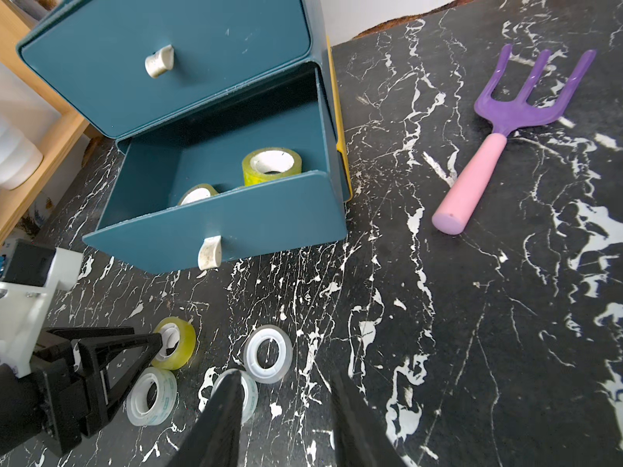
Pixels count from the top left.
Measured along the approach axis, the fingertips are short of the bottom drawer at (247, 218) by eight centimetres.
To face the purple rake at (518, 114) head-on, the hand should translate twenty-two centimetres right and seven centimetres up.
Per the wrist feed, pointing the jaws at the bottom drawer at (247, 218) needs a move up.
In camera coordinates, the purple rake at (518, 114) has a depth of twenty-five centimetres.
